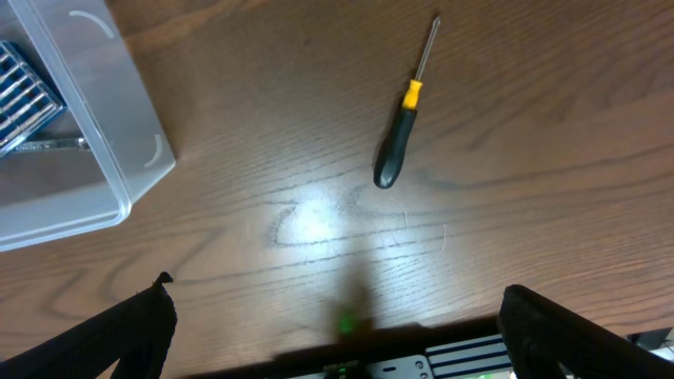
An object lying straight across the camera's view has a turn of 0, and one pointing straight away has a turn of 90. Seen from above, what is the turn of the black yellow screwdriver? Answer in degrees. 75
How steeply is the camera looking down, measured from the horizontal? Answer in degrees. 66
